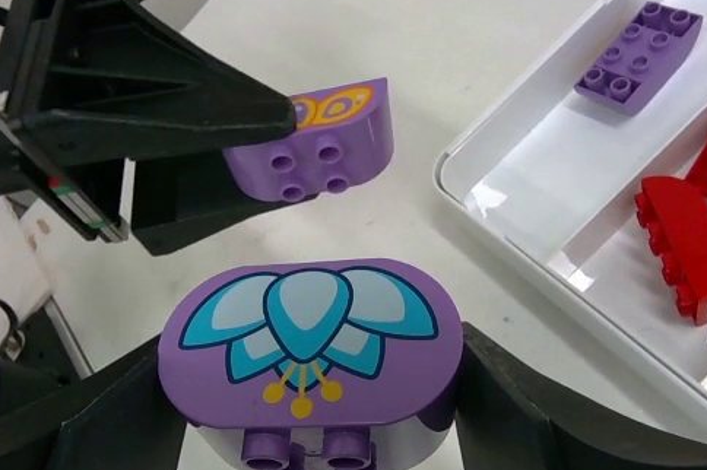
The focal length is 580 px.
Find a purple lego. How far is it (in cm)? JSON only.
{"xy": [639, 62], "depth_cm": 29.7}
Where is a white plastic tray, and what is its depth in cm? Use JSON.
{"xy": [545, 174], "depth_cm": 31.9}
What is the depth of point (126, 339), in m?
0.434
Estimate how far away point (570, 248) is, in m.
0.271
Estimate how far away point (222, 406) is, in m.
0.107
